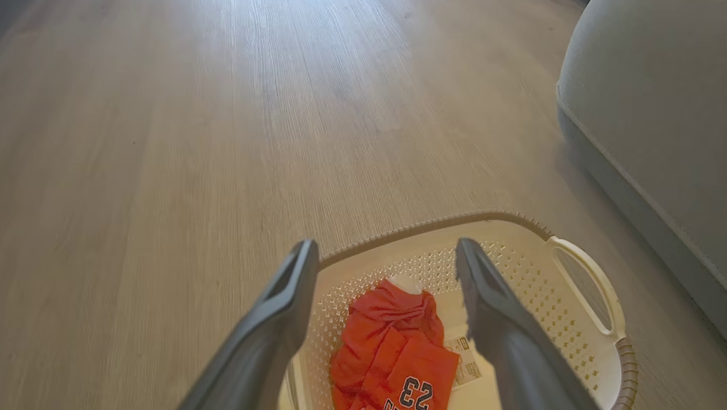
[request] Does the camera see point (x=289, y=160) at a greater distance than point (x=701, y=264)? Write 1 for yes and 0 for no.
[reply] 1
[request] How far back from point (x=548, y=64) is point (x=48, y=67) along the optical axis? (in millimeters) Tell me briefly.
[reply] Estimated 223 mm.
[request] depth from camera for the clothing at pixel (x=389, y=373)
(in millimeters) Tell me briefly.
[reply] It's 392 mm away.
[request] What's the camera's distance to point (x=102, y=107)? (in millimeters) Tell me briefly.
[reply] Maybe 885 mm.
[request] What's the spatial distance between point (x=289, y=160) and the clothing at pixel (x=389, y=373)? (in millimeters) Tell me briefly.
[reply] My estimate is 448 mm.
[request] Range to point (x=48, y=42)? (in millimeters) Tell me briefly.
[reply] Roughly 1149 mm.
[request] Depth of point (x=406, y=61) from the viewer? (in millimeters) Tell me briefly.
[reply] Approximately 877 mm.
